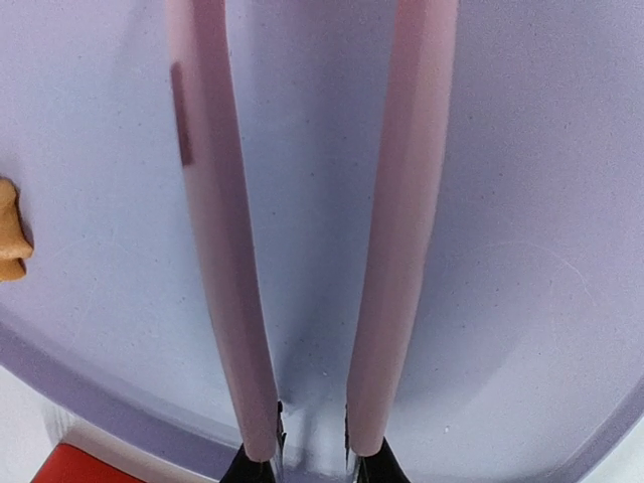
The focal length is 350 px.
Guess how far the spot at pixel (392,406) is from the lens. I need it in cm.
9.6 centimetres.
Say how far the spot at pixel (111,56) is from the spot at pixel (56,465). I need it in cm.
18.6 centimetres.
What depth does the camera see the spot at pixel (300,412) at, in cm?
9.9 centimetres.
